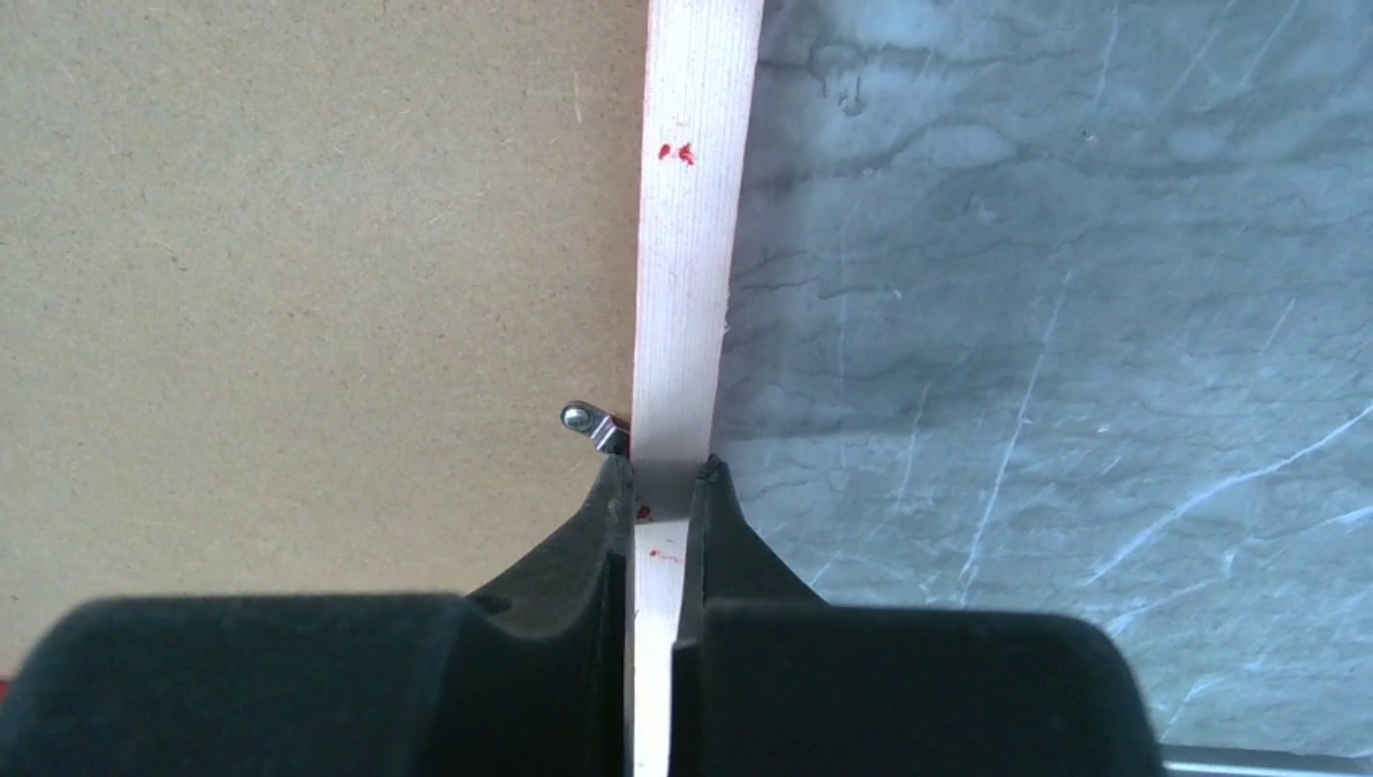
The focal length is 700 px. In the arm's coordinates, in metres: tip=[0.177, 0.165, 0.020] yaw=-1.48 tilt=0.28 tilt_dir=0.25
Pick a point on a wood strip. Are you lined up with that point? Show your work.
Wood strip: pixel (679, 322)
Where the gripper would land: (676, 436)
Gap right in the picture ≈ 0.002 m
Gap up in the picture ≈ 0.038 m
Picture right, in the arm's axes = (cos(yaw), sin(yaw)) = (cos(-1.48), sin(-1.48)) = (0.091, -0.996)
Picture up, in the arm's axes = (-sin(yaw), cos(yaw)) = (0.996, 0.091)
Move = gap right × picture right + gap up × picture up = 0.002 × (0.091, -0.996) + 0.038 × (0.996, 0.091) = (0.038, 0.001) m
Target = tip + move = (0.177, 0.165) + (0.038, 0.001) = (0.215, 0.166) m
Distance to move = √(0.038² + 0.001²) = 0.038 m
Lined up (within 0.02 m)? 0.038 ≥ 0.02, so no
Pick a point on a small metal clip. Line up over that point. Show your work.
Small metal clip: pixel (583, 416)
Where the gripper would land: (676, 436)
Gap right in the picture ≈ -0.020 m
Gap up in the picture ≈ 0.007 m
Picture right, in the arm's axes = (cos(yaw), sin(yaw)) = (cos(-1.48), sin(-1.48)) = (0.091, -0.996)
Picture up, in the arm's axes = (-sin(yaw), cos(yaw)) = (0.996, 0.091)
Move = gap right × picture right + gap up × picture up = -0.020 × (0.091, -0.996) + 0.007 × (0.996, 0.091) = (0.005, 0.021) m
Target = tip + move = (0.177, 0.165) + (0.005, 0.021) = (0.182, 0.186) m
Distance to move = √(0.005² + 0.021²) = 0.022 m
Lined up to begin with (within 0.02 m)? 0.022 ≥ 0.02, so no
